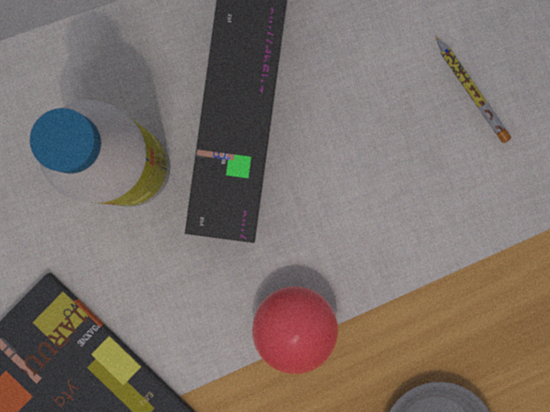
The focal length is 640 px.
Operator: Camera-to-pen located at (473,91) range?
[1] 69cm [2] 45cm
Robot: 2
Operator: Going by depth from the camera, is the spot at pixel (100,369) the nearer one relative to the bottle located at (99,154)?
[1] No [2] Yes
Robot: 1
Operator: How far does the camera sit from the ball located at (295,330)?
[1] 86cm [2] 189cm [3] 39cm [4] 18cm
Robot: 3
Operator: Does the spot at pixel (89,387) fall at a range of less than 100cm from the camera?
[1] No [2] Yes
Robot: 2
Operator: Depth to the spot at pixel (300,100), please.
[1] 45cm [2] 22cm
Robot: 1
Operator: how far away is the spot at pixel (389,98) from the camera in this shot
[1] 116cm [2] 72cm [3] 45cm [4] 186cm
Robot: 3
